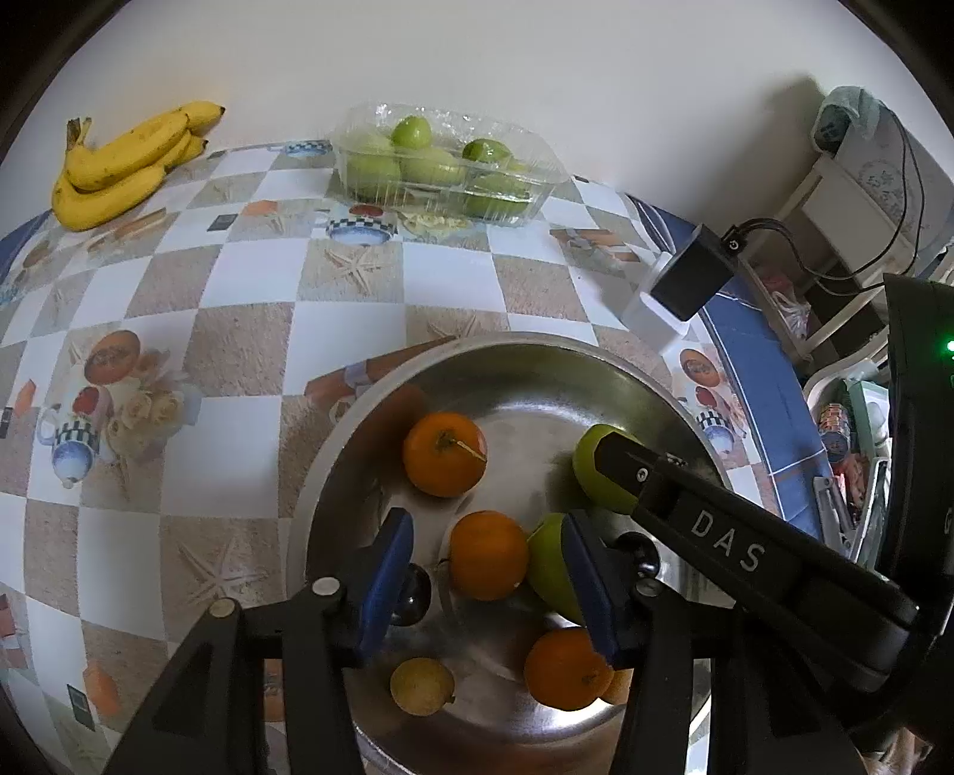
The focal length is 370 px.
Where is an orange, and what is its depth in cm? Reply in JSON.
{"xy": [488, 545], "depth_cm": 13.6}
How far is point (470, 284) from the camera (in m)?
0.235
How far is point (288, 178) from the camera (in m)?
0.241
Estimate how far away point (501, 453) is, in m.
0.187
